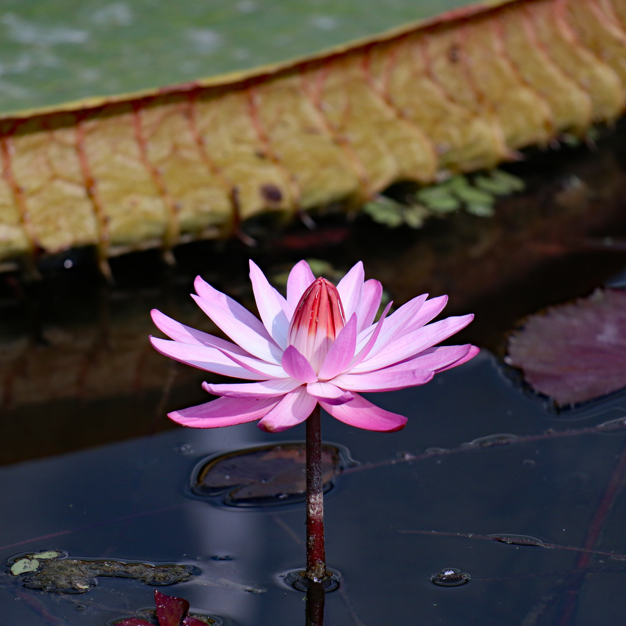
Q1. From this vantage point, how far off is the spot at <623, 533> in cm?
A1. 57.7 cm

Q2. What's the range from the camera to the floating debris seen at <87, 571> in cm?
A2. 56.3 cm

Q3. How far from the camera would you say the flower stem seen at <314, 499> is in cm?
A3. 52.4 cm

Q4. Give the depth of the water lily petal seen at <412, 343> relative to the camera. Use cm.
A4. 52.9 cm

